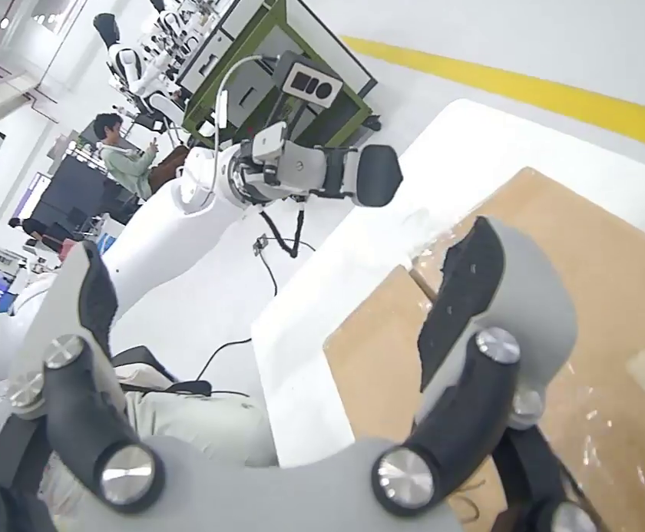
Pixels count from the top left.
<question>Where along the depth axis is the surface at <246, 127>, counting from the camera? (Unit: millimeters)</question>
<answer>1804 mm</answer>
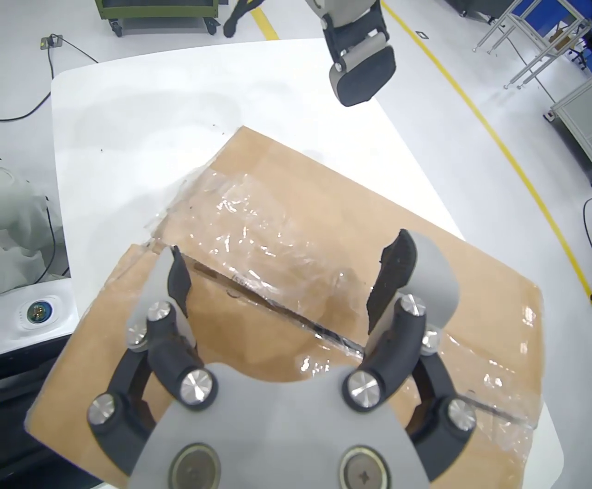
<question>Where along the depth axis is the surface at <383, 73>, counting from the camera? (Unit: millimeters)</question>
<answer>190 mm</answer>
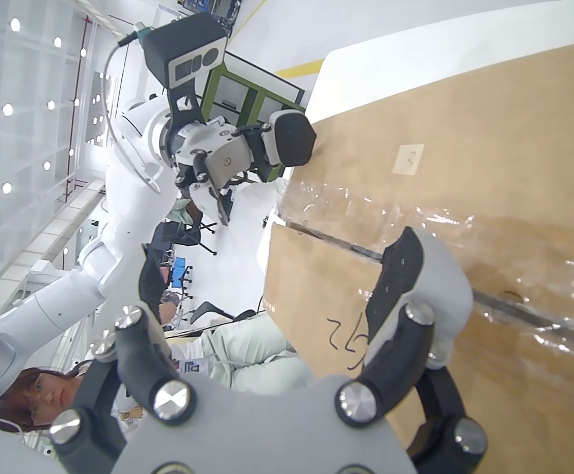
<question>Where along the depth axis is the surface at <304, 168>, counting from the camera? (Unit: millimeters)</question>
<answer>271 mm</answer>
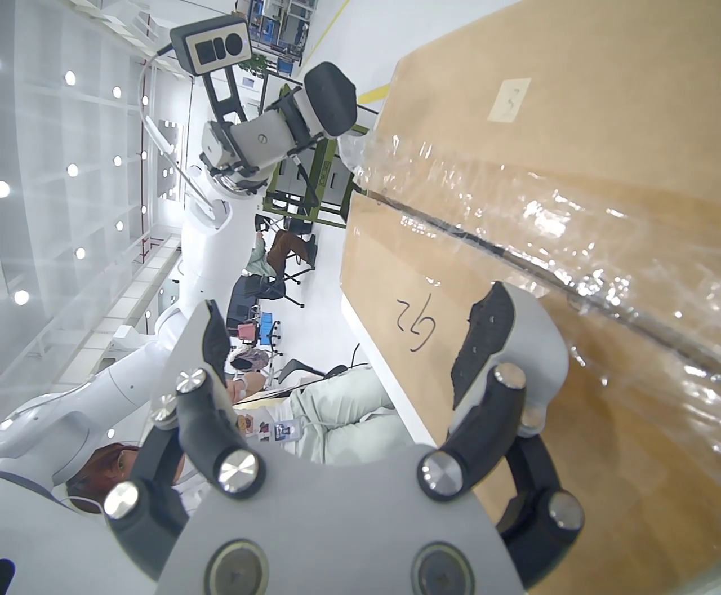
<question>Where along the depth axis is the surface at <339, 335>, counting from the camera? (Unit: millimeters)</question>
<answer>2252 mm</answer>
